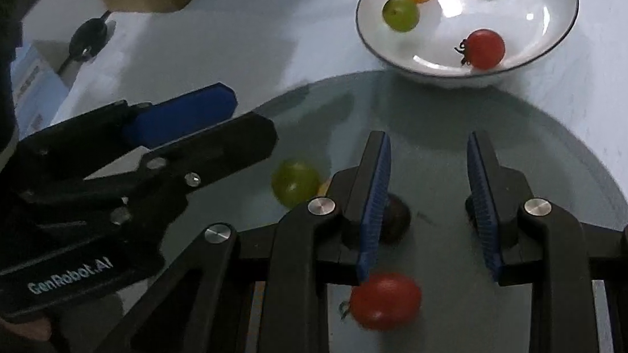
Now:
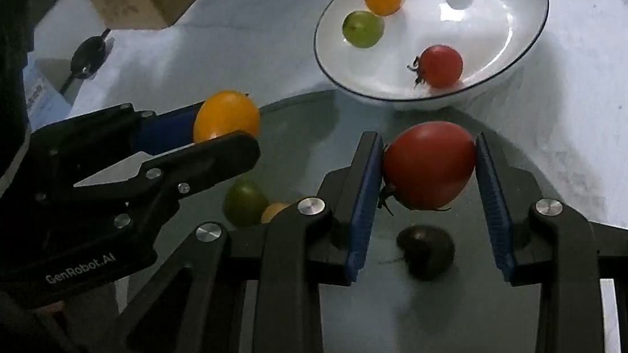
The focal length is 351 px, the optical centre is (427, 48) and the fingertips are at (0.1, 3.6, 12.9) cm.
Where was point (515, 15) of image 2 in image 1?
[547, 6]
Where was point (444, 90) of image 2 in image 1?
[489, 70]
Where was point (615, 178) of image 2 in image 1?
out of view
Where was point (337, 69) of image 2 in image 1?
[382, 48]
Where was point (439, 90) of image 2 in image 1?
[484, 70]
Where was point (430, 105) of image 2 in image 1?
[478, 82]
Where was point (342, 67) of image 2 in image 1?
[387, 48]
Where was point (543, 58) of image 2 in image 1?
[571, 46]
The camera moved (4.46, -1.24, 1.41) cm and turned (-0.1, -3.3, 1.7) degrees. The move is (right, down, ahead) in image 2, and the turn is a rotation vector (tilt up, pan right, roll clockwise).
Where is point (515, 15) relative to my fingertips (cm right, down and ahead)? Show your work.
Match in image 1: (547, 6)
Lens distortion: too large to triangulate
Estimated depth ≈ 26.0 cm
Right of the camera = (x − centre x) × depth / focal length = (515 − 427) × 26.0 / 351 = 6.5 cm
Down from the camera = (y − centre y) × depth / focal length = (15 − 48) × 26.0 / 351 = -2.4 cm
From the fingertips = (right, down, depth) − fingertips = (6.5, -2.4, 26.0) − (0.1, 3.6, 12.9) = (6.4, -6.0, 13.1) cm
Between the fingers? no
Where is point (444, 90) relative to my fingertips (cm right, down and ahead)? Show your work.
Match in image 1: (489, 70)
Lens distortion: small
Without the rotation = (489, 70) rotated by (0.1, 3.3, -1.7) degrees = (511, 67)
Parallax in x = 511 − 444 = 67 px
Pixels from centre = 511 − 427 = 84 px
Depth = (focal length × move right − pixels from centre × move ahead) / parallax = (351 × 4.46 − 84 × 1.41) / 67 = (1565.46 − 118.44) / 67 = 1447.02 / 67 = 21.6 cm
Right of the camera = (x − centre x) × depth / focal length = (444 − 427) × 21.6 / 351 = 1.0 cm
Down from the camera = (y − centre y) × depth / focal length = (90 − 48) × 21.6 / 351 = 2.6 cm
From the fingertips = (right, down, depth) − fingertips = (1.0, 2.6, 21.6) − (0.1, 3.6, 12.9) = (0.9, -1.0, 8.7) cm
Between the fingers? no
